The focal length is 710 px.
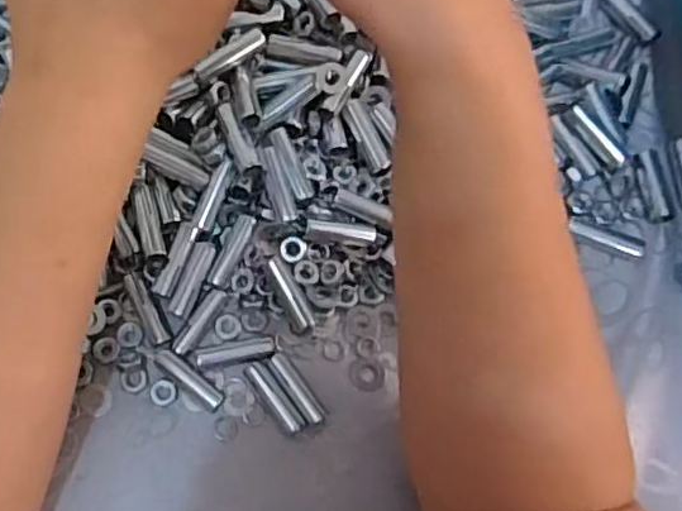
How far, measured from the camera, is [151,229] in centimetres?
34.3

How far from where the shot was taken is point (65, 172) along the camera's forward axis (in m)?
0.212

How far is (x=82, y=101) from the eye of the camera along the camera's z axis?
0.211 metres

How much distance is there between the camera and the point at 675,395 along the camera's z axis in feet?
1.276

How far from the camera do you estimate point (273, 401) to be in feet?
1.120

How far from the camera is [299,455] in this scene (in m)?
0.343

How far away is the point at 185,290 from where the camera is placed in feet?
1.128

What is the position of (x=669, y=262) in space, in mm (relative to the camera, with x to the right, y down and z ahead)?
(164, 6, 419)

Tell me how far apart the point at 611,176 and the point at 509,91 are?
8.68 inches

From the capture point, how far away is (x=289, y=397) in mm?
343

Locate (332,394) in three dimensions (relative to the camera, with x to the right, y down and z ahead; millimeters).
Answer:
(-8, 70, 357)

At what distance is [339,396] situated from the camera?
0.357 m

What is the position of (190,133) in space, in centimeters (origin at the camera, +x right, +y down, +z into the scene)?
(-8.1, -6.3, 36.4)
